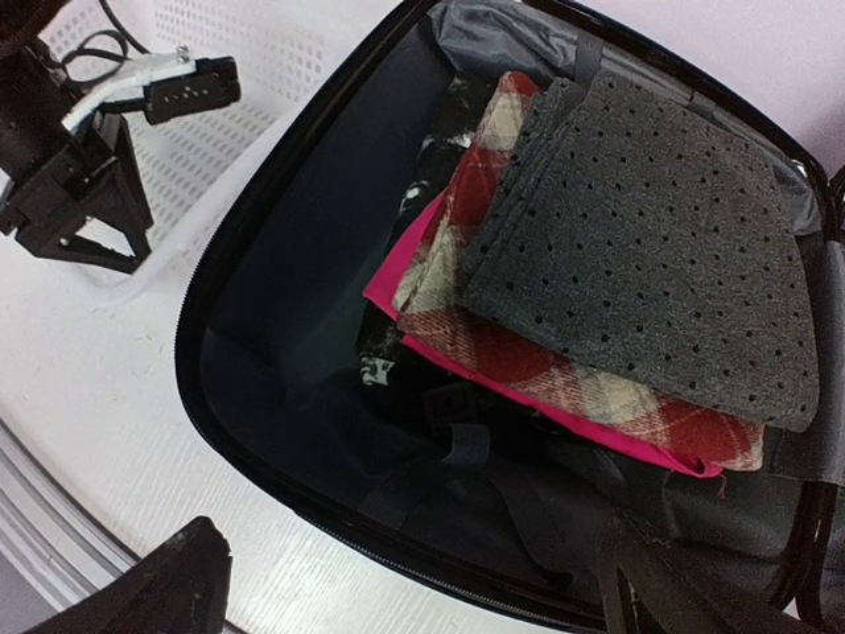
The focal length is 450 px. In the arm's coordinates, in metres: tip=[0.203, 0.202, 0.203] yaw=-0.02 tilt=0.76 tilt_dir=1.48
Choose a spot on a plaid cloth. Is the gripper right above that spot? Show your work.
Plaid cloth: at (482, 346)
Where the gripper would land: (399, 496)
Error right in the image ≈ 0.044 m
Error up in the image ≈ 0.075 m
Image right, in the arm's axes = (cos(yaw), sin(yaw)) = (cos(-0.02), sin(-0.02)) = (1.000, -0.020)
Image up, in the arm's axes = (-sin(yaw), cos(yaw)) = (0.020, 1.000)
Move = error right * image right + error up * image up = 0.044 * (1.000, -0.020) + 0.075 * (0.020, 1.000) = (0.045, 0.074) m
New position = tip + move = (0.203, 0.202) + (0.045, 0.074) = (0.248, 0.276) m
Distance to move = sqrt(0.045^2 + 0.074^2) = 0.087 m
Lined up (within 0.02 m)? 0.087 >= 0.02, so no
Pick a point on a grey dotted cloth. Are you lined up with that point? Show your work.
Grey dotted cloth: at (641, 256)
Where the gripper would land: (399, 496)
Error right in the image ≈ 0.143 m
Error up in the image ≈ 0.128 m
Image right, in the arm's axes = (cos(yaw), sin(yaw)) = (cos(-0.02), sin(-0.02)) = (1.000, -0.020)
Image up, in the arm's axes = (-sin(yaw), cos(yaw)) = (0.020, 1.000)
Move = error right * image right + error up * image up = 0.143 * (1.000, -0.020) + 0.128 * (0.020, 1.000) = (0.146, 0.125) m
New position = tip + move = (0.203, 0.202) + (0.146, 0.125) = (0.349, 0.327) m
Distance to move = sqrt(0.146^2 + 0.125^2) = 0.192 m
Lined up (within 0.02 m)? 0.192 >= 0.02, so no
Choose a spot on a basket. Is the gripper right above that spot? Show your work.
Basket: at (198, 159)
Where the gripper would land: (399, 496)
Error right in the image ≈ -0.178 m
Error up in the image ≈ 0.267 m
Image right, in the arm's axes = (cos(yaw), sin(yaw)) = (cos(-0.02), sin(-0.02)) = (1.000, -0.020)
Image up, in the arm's axes = (-sin(yaw), cos(yaw)) = (0.020, 1.000)
Move = error right * image right + error up * image up = -0.178 * (1.000, -0.020) + 0.267 * (0.020, 1.000) = (-0.173, 0.271) m
New position = tip + move = (0.203, 0.202) + (-0.173, 0.271) = (0.030, 0.473) m
Distance to move = sqrt((-0.173)^2 + 0.271^2) = 0.322 m
Lined up (within 0.02 m)? 0.322 >= 0.02, so no
